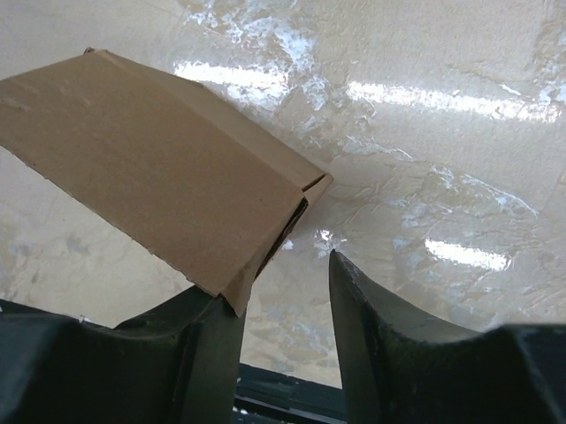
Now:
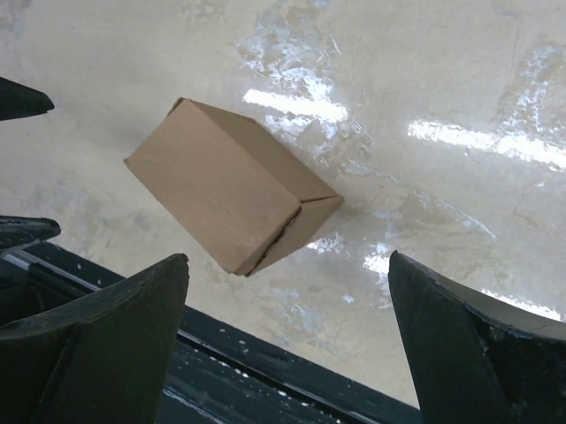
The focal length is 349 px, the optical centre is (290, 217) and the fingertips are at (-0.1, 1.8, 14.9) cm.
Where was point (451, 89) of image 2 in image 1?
[473, 31]
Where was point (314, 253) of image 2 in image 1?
[313, 258]
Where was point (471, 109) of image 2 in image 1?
[500, 56]
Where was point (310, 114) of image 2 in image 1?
[289, 80]
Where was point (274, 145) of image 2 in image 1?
[247, 122]
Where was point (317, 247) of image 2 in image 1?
[316, 251]
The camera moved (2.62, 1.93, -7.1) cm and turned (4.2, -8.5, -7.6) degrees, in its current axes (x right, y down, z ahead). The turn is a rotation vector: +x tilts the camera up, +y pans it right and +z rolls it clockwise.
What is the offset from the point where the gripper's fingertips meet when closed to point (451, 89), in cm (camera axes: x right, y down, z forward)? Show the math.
Same point in image 1: (473, 31)
Lens distortion: small
Without the rotation = (473, 31) rotated by (-4.2, 8.5, 7.6) degrees = (561, 77)
Shift in x = 561 - 451 = 110 px
Pixels from centre = 561 - 290 = 271 px
Depth = (focal length * move right - pixels from centre * move ahead) / shift = (349 * 2.62 - 271 * (-7.1)) / 110 = (914.38 - (-1924.1)) / 110 = 2838.48 / 110 = 25.8 cm
Right of the camera ≈ 12.0 cm
Down from the camera ≈ -9.5 cm
From the fingertips = (right, down, depth) - fingertips = (12.0, -9.5, 25.8) - (-0.1, 1.8, 14.9) = (12.1, -11.3, 10.9) cm
Would the fingertips close on that exact spot? no
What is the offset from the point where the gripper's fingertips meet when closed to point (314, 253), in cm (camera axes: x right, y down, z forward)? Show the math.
Same point in image 1: (313, 258)
Lens distortion: small
Without the rotation = (313, 258) rotated by (-4.2, 8.5, 7.6) degrees = (359, 292)
Shift in x = 359 - 314 = 45 px
Pixels from centre = 359 - 290 = 69 px
Depth = (focal length * move right - pixels from centre * move ahead) / shift = (349 * 2.62 - 69 * (-7.1)) / 45 = (914.38 - (-489.9)) / 45 = 1404.28 / 45 = 31.2 cm
Right of the camera = (x - centre x) * depth / focal length = (314 - 290) * 31.2 / 349 = 2.1 cm
Down from the camera = (y - centre y) * depth / focal length = (253 - 217) * 31.2 / 349 = 3.2 cm
From the fingertips = (right, down, depth) - fingertips = (2.1, 3.2, 31.2) - (-0.1, 1.8, 14.9) = (2.2, 1.4, 16.3) cm
Would the fingertips close on that exact spot? no
